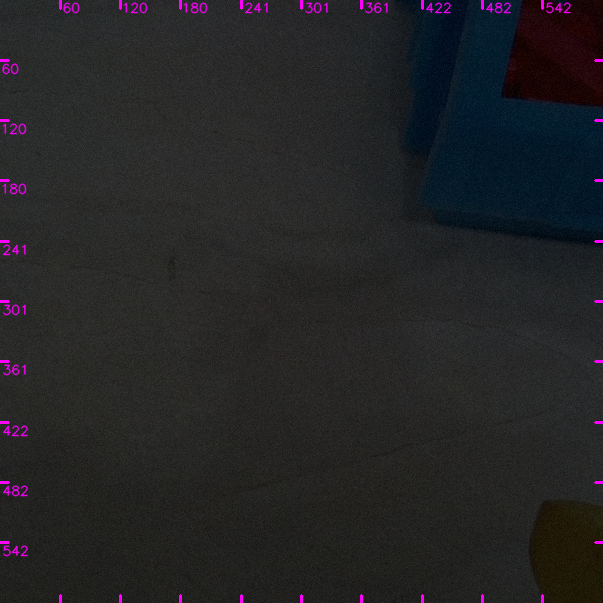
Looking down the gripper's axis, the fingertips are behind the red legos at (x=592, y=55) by seven inches.
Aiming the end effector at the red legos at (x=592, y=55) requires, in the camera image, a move up.
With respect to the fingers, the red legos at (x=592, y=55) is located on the right.
